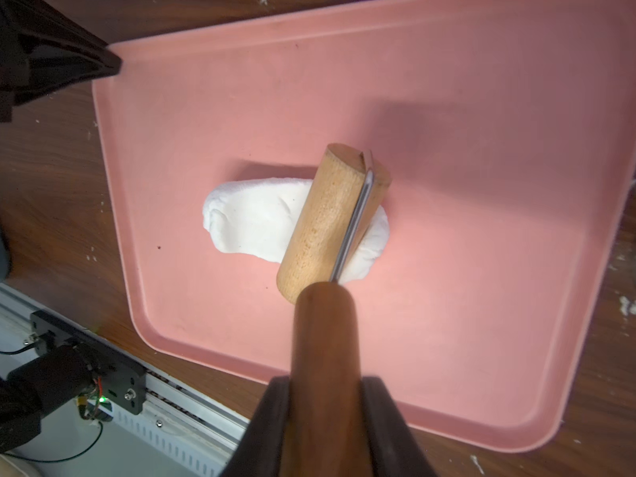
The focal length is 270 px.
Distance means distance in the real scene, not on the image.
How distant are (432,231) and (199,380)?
0.28 metres

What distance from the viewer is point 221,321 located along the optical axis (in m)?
0.26

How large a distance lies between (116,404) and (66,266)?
185mm

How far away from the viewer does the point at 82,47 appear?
0.20 metres

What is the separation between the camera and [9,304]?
38.7 cm

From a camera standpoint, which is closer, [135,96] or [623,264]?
[623,264]

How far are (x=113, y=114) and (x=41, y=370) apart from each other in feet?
0.98

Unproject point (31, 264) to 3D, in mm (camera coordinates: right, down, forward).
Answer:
(-381, 32, 341)

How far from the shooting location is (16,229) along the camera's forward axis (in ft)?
1.09

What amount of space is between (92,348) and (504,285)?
0.45 m

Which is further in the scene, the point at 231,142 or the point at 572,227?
the point at 231,142

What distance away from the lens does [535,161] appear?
0.543 feet

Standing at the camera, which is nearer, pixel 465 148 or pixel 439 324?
pixel 465 148

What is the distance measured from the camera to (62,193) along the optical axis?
0.954ft

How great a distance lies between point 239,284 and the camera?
0.24m

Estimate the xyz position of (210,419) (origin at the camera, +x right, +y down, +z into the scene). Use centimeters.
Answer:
(-12.4, 19.4, 30.3)

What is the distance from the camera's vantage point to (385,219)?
176mm

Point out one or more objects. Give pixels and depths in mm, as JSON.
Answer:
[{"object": "pale drum", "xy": [327, 223], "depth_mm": 134}, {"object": "dough", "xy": [250, 214], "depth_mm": 208}]
